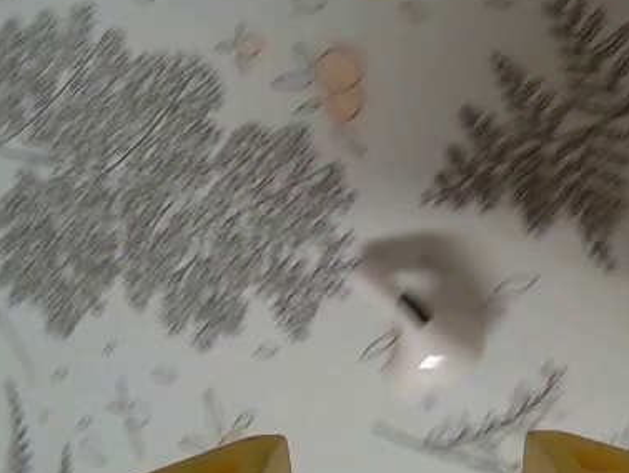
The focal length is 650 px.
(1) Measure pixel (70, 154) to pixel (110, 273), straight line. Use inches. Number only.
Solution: 1.4
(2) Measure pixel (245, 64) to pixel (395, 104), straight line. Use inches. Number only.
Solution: 1.6
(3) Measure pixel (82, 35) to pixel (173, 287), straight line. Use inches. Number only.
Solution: 2.9
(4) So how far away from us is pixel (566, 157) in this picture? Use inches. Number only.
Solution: 4.7
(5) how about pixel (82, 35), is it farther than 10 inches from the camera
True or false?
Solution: false
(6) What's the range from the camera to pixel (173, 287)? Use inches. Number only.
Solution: 6.8
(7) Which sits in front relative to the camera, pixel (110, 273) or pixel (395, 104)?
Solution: pixel (395, 104)
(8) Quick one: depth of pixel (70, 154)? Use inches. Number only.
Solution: 7.4
